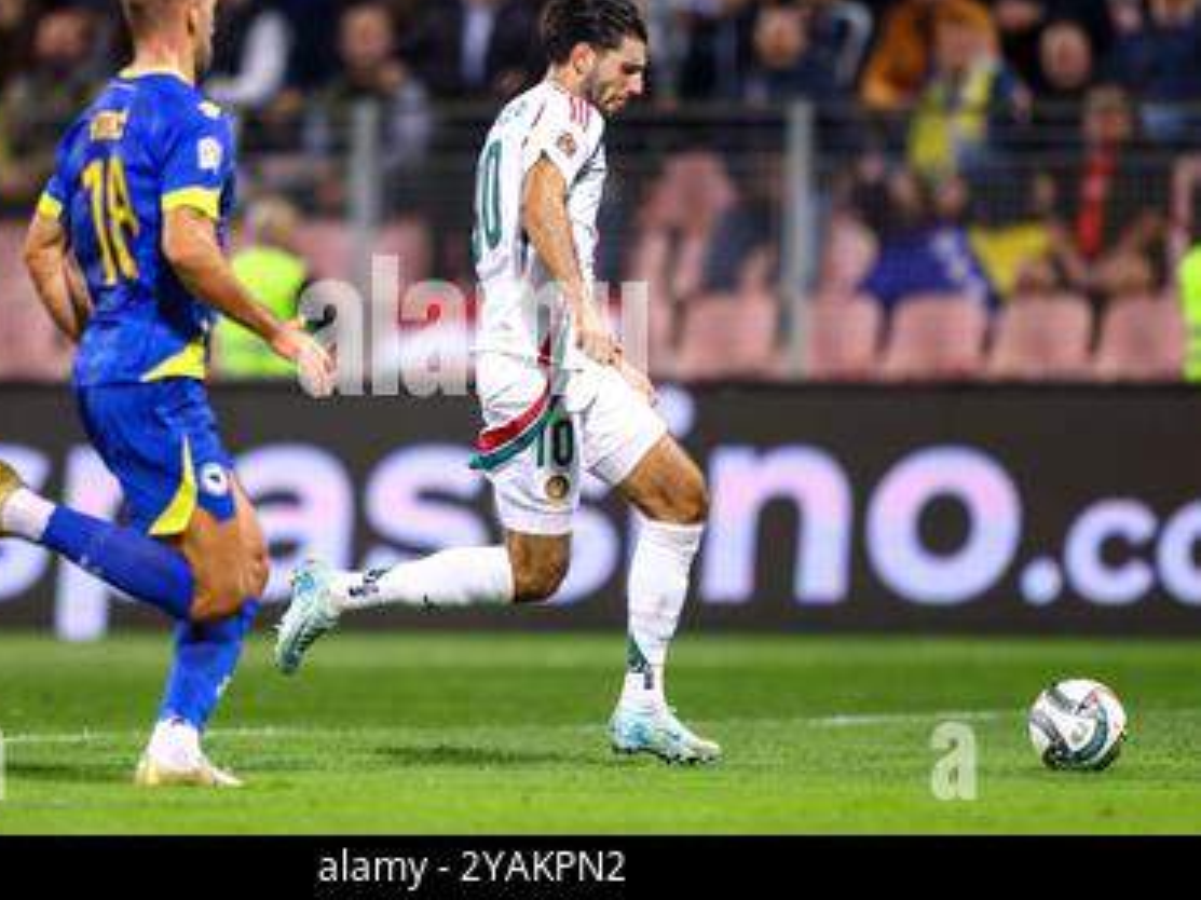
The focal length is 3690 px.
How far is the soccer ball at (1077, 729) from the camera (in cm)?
1127.3
